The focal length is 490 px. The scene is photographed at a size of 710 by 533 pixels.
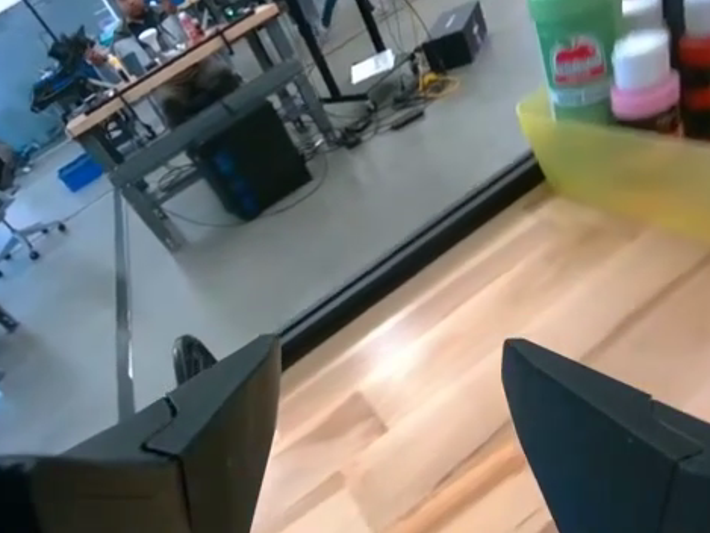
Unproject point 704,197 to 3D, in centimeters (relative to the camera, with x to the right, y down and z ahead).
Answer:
(18.1, -3.6, 25.4)

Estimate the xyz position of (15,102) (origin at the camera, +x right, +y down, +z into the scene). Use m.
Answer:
(-2.788, -1.349, 3.956)

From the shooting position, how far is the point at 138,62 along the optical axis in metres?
2.511

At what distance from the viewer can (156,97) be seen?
2.588 m

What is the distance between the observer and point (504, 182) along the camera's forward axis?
35.5cm

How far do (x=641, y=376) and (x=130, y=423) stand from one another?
0.687 feet

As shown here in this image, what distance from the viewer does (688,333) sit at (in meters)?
0.211

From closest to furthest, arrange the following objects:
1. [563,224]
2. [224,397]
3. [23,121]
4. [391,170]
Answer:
[224,397], [563,224], [391,170], [23,121]

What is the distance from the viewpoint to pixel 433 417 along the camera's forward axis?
247mm

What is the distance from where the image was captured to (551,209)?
0.308m

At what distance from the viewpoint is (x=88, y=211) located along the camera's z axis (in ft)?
14.068

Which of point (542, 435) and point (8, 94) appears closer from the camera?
point (542, 435)

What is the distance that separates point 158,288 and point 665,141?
9.159ft

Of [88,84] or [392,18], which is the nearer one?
[88,84]

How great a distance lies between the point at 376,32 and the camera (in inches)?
129.26

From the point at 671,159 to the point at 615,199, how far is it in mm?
52

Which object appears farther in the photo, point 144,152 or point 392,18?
point 392,18

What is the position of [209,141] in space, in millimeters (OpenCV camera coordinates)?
(-719, -615, 2408)

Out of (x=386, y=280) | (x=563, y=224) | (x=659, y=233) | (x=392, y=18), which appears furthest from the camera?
(x=392, y=18)

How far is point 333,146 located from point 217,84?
0.732 meters

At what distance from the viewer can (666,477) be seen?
2.34 inches

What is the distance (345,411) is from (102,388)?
221.5 cm

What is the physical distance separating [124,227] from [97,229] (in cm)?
35.5
